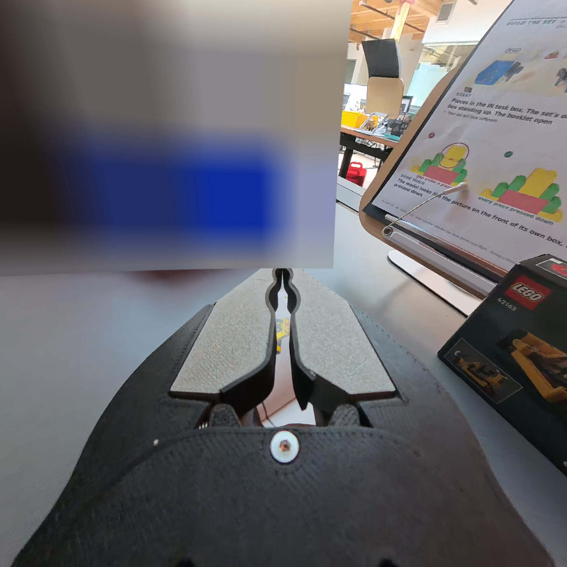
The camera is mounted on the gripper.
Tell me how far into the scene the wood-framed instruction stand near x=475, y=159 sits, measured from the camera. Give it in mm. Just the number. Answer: 271
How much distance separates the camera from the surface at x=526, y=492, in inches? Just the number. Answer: 6.6
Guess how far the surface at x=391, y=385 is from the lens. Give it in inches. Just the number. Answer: 2.6
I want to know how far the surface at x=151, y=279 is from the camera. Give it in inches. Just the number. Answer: 11.2
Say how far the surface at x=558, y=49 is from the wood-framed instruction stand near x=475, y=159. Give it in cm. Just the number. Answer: 11.4
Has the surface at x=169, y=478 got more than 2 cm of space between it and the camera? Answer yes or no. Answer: yes
